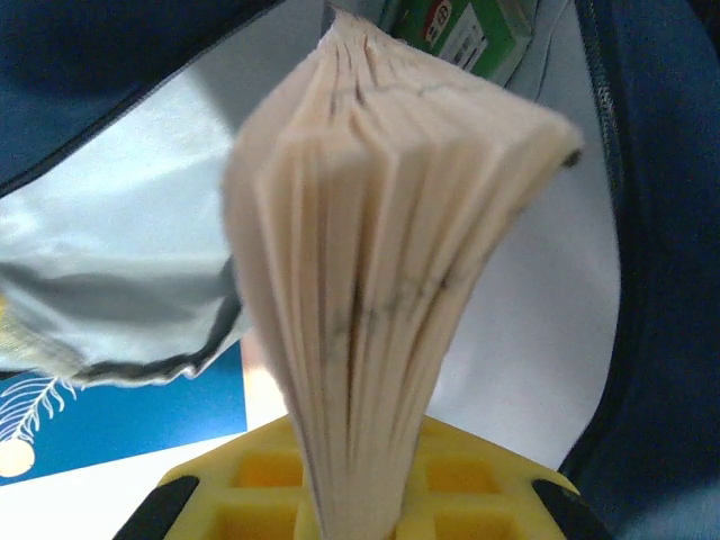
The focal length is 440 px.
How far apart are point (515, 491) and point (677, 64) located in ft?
0.51

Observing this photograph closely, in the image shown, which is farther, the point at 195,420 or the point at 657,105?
the point at 195,420

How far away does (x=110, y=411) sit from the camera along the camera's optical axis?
617mm

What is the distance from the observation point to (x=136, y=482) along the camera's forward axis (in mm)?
631

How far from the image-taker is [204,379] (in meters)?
0.67

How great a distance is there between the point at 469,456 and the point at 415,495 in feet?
0.05

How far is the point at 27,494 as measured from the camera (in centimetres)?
57.6

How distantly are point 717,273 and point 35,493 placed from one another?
756 mm

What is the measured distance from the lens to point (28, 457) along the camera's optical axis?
1.889 ft

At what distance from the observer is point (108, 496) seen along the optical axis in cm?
61.6

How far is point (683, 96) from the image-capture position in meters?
0.14

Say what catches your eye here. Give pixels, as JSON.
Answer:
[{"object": "green box", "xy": [450, 32]}]

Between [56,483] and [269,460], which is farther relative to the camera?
[56,483]

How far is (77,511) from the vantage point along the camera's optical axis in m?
0.60

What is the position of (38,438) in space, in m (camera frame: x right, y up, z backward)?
(-0.423, -0.223, -0.580)

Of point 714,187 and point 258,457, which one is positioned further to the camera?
point 714,187

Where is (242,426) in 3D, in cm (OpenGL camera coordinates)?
(-18.3, -24.8, -69.8)

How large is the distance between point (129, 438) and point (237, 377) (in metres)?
0.17
